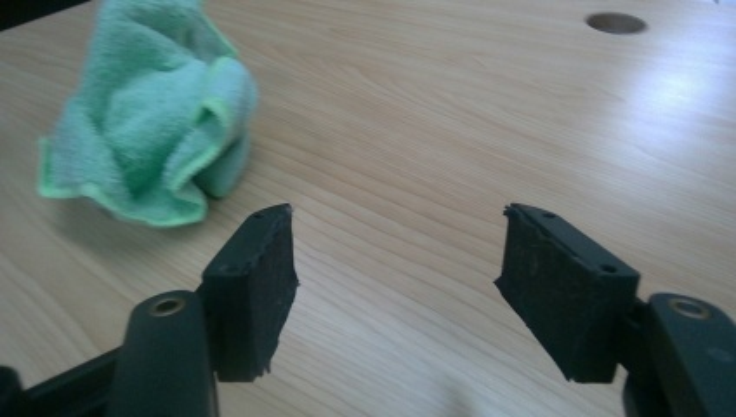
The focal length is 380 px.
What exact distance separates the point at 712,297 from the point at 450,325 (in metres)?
0.11

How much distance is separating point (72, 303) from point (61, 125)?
8.6 cm

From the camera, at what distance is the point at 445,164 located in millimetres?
221

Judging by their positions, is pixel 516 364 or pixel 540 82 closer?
pixel 516 364

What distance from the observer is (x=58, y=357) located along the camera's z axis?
15.4 centimetres

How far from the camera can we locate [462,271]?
171mm

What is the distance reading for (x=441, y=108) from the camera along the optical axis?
260 millimetres

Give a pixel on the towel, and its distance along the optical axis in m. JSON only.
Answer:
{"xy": [157, 131], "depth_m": 0.185}

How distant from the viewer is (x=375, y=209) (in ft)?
0.65

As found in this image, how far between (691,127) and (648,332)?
0.786ft

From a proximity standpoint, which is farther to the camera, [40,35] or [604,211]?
[40,35]

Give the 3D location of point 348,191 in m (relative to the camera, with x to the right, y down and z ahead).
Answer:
(-0.011, -0.009, 0.209)

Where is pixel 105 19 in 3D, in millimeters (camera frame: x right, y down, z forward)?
(-137, -98, 196)

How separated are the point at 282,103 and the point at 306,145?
0.06 metres

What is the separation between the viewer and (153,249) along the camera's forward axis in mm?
189

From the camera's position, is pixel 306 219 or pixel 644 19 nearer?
pixel 306 219

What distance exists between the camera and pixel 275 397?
0.14m

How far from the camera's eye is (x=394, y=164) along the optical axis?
0.732 ft
